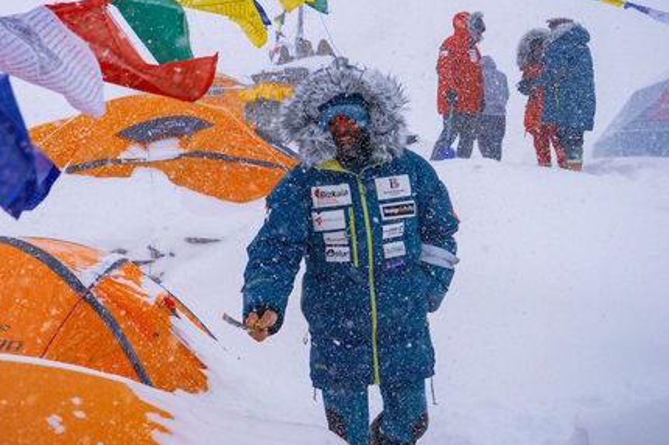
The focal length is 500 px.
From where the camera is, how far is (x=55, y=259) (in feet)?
9.09

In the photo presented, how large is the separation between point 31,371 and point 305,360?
283cm

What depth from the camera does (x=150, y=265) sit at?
4945 mm

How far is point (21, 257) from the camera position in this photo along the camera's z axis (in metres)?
2.76

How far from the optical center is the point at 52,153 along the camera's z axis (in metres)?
5.42

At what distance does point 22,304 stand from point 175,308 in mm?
858

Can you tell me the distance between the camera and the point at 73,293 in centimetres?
267

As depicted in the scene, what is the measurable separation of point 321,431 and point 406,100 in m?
1.42

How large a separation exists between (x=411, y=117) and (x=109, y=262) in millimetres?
20831

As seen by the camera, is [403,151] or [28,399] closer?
[28,399]

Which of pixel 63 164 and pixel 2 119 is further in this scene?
pixel 63 164

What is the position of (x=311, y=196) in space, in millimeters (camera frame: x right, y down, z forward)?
(-104, -114, 2133)

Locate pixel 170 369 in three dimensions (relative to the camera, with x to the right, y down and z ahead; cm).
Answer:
(-91, 80, 273)

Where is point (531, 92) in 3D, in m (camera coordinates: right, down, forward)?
(2.63, -1.81, 7.18)

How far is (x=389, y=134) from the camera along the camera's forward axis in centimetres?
215

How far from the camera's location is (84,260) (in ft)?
9.71

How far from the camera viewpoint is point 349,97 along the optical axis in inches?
85.5

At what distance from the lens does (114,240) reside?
5.10m

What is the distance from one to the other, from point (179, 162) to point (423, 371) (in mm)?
4131

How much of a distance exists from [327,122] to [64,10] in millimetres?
1099

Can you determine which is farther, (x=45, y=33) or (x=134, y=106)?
(x=134, y=106)

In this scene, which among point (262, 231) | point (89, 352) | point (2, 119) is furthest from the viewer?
point (89, 352)

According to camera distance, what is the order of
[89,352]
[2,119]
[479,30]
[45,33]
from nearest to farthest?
1. [2,119]
2. [45,33]
3. [89,352]
4. [479,30]
